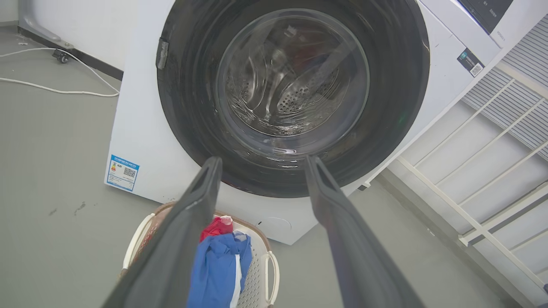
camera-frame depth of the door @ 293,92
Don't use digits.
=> forty-six centimetres
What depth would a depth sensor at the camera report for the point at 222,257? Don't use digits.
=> forty-seven centimetres
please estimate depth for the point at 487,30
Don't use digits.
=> thirty-seven centimetres
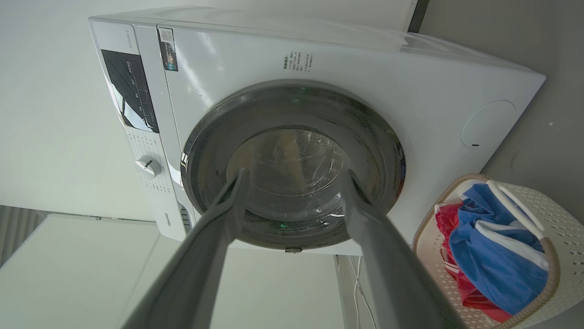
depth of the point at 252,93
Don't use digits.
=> thirty-seven centimetres
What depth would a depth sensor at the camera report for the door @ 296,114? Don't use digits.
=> forty centimetres
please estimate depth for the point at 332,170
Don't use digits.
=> fifty-six centimetres
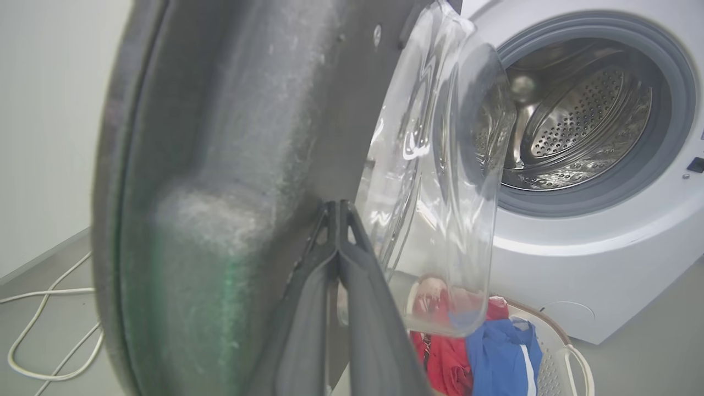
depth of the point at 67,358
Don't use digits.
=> fifty-four centimetres
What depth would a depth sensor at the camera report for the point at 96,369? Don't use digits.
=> fifty-two centimetres
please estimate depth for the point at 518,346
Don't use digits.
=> forty-nine centimetres
